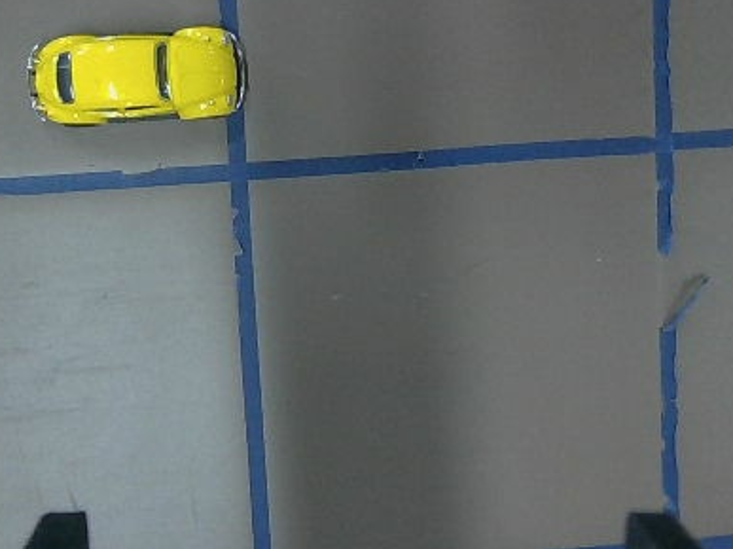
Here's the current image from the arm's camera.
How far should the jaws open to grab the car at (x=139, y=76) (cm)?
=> Around 4.3cm
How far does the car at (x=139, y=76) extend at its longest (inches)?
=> Around 4.4in
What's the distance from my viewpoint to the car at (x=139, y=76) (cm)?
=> Around 44.3cm
